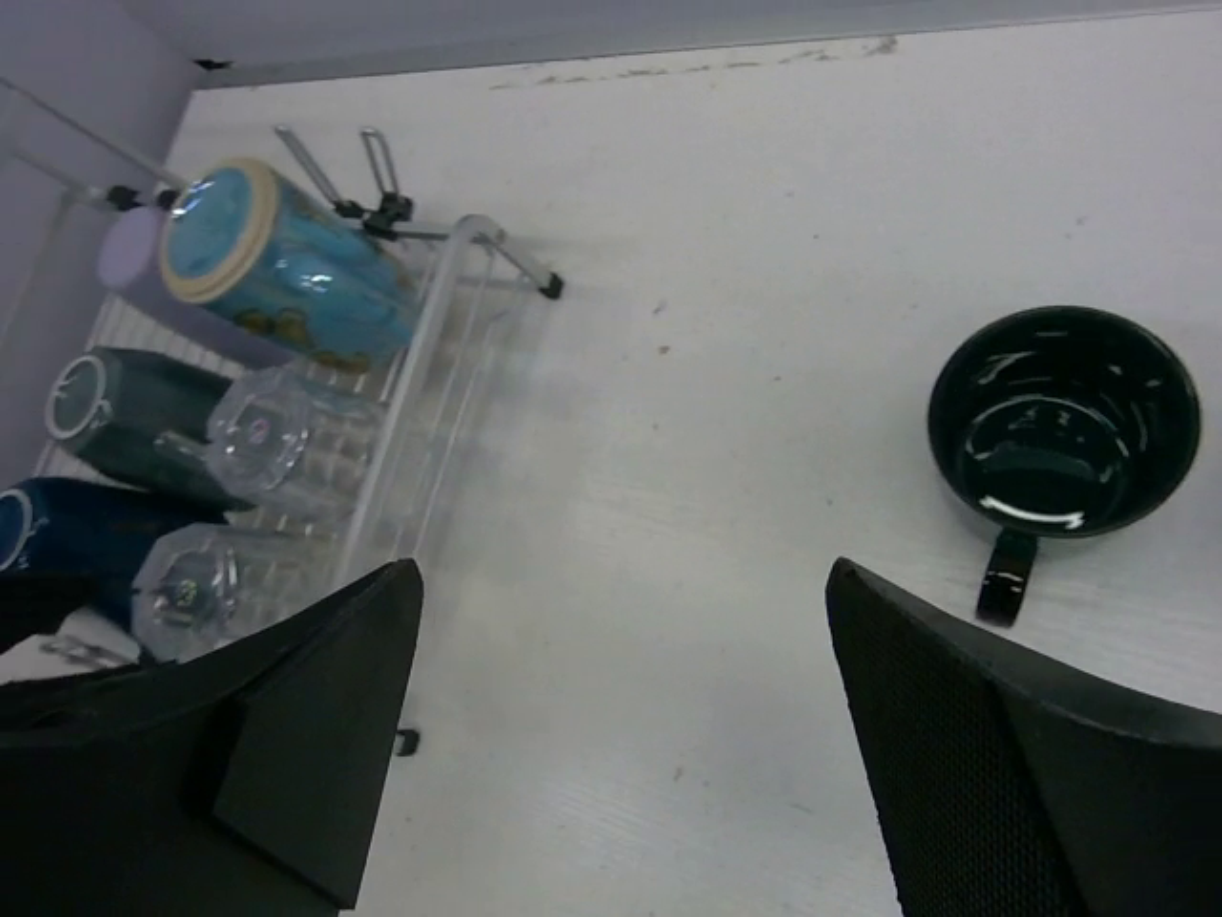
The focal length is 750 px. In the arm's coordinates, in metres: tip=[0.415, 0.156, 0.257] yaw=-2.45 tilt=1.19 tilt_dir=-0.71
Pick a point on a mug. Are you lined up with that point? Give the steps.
Mug: pixel (256, 253)
Where the gripper would land if it went straight down: (818, 633)
Gap right in the picture ~ -0.234 m
Gap up in the picture ~ 0.177 m
Picture right, in the arm's axes = (cos(yaw), sin(yaw)) = (cos(-2.45), sin(-2.45)) = (-0.770, -0.638)
Picture up, in the arm's axes = (-sin(yaw), cos(yaw)) = (0.638, -0.770)
Move = gap right * picture right + gap up * picture up = -0.234 * (-0.770, -0.638) + 0.177 * (0.638, -0.770) = (0.293, 0.013) m
Goal = tip + move = (0.415, 0.156) + (0.293, 0.013) = (0.708, 0.169) m
Distance to move = sqrt(0.293**2 + 0.013**2) = 0.293 m
Lined up (within 0.02 m)? 0.293 >= 0.02, so no
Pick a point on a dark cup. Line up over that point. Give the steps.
Dark cup: pixel (1062, 409)
Where the gripper would land if it went straight down: (818, 633)
Gap right in the picture ~ 0.115 m
Gap up in the picture ~ 0.088 m
Picture right, in the arm's axes = (cos(yaw), sin(yaw)) = (cos(-2.45), sin(-2.45)) = (-0.770, -0.638)
Picture up, in the arm's axes = (-sin(yaw), cos(yaw)) = (0.638, -0.770)
Move = gap right * picture right + gap up * picture up = 0.115 * (-0.770, -0.638) + 0.088 * (0.638, -0.770) = (-0.032, -0.141) m
Goal = tip + move = (0.415, 0.156) + (-0.032, -0.141) = (0.383, 0.015) m
Distance to move = sqrt((-0.032)**2 + (-0.141)**2) = 0.145 m
Lined up before the move (within 0.02 m)? 0.145 >= 0.02, so no
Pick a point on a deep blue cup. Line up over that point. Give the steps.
Deep blue cup: pixel (62, 524)
Where the gripper would land if it went straight down: (818, 633)
Gap right in the picture ~ -0.366 m
Gap up in the picture ~ 0.054 m
Picture right, in the arm's axes = (cos(yaw), sin(yaw)) = (cos(-2.45), sin(-2.45)) = (-0.770, -0.638)
Picture up, in the arm's axes = (-sin(yaw), cos(yaw)) = (0.638, -0.770)
Move = gap right * picture right + gap up * picture up = -0.366 * (-0.770, -0.638) + 0.054 * (0.638, -0.770) = (0.316, 0.192) m
Goal = tip + move = (0.415, 0.156) + (0.316, 0.192) = (0.731, 0.348) m
Distance to move = sqrt(0.316**2 + 0.192**2) = 0.370 m
Lined up before the move (within 0.02 m)? 0.370 >= 0.02, so no
